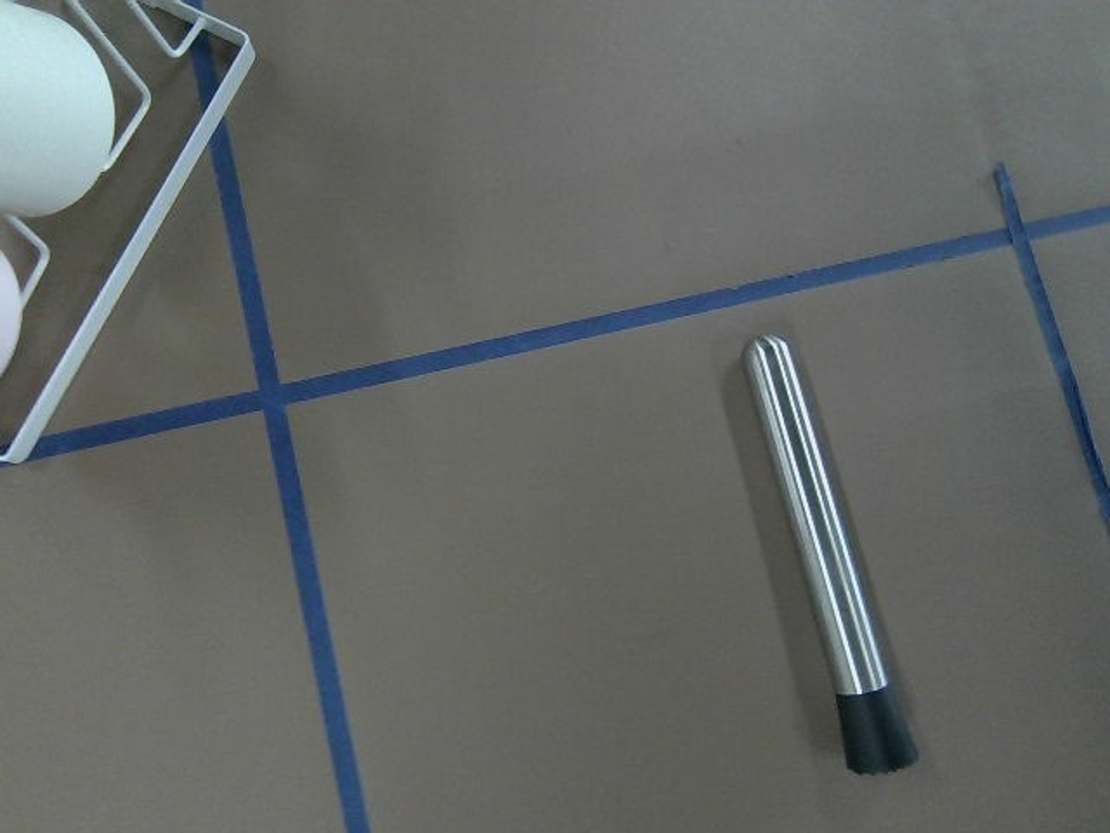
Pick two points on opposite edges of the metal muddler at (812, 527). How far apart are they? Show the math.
Actual size ≈ 20.8 cm
Edge pixels: (756, 339), (886, 771)
Apparent size = sqrt((886 - 756)^2 + (771 - 339)^2) = 451 px
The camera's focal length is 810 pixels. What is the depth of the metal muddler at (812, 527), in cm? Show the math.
Depth = focal length * actual size / apparent size = 810 * 20.8 / 451 = 37.4 cm
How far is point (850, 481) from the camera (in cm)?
40.7
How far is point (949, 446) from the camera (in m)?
0.417
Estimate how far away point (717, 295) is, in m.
0.412
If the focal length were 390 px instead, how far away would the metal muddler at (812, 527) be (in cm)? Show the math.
Depth = focal length * actual size / apparent size = 390 * 20.8 / 451 = 18.0 cm
